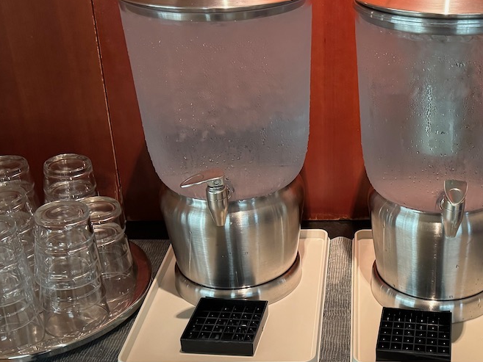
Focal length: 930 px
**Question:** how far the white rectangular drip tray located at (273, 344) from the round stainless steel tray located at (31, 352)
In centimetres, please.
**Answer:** About 33.0 cm.

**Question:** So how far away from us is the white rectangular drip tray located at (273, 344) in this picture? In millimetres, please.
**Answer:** About 1308 mm.

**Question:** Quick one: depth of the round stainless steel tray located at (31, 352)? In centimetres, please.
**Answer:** About 127.4 cm.

